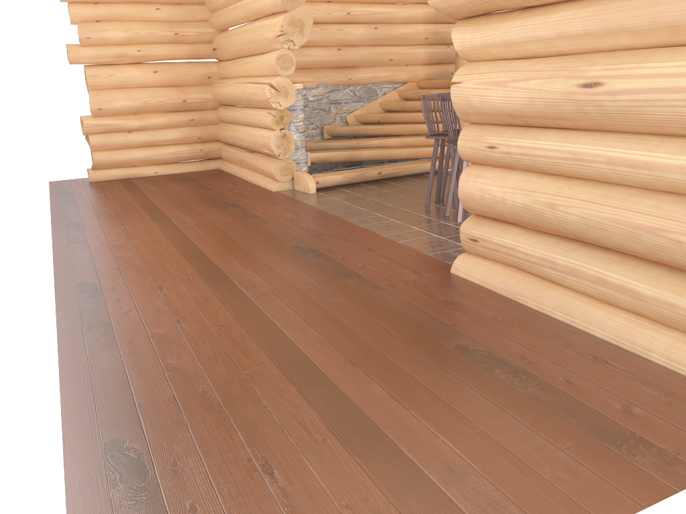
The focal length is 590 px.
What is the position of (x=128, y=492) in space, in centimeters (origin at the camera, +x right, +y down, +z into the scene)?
(-86, 95, 239)

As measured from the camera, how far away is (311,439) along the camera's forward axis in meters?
2.68

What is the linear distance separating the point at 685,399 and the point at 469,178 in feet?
7.33

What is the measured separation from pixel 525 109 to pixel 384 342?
178 cm

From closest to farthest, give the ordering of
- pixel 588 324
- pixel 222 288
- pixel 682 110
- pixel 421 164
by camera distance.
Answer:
pixel 682 110, pixel 588 324, pixel 222 288, pixel 421 164

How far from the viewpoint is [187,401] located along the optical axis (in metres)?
3.05

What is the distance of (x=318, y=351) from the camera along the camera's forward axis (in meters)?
3.55

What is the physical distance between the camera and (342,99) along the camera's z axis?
10.3 m

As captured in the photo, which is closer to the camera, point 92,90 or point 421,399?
point 421,399

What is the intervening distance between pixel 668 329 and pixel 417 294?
1671 mm

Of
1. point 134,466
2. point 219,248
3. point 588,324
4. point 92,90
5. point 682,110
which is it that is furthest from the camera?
point 92,90

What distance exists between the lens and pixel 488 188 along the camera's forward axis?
14.2 ft

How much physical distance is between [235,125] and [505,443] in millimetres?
8784

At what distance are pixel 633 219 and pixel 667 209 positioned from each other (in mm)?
184

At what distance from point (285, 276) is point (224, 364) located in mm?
1587

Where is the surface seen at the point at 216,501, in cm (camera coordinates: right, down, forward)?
(-49, 95, 231)

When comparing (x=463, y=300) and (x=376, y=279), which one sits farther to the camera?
(x=376, y=279)

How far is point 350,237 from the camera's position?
6.05 meters

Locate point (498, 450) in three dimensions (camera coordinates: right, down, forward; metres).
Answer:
(0.66, 0.83, 2.54)

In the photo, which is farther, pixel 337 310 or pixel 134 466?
pixel 337 310

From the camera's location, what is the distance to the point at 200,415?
2.92 m

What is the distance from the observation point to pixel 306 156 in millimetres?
8880

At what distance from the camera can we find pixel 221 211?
7587mm
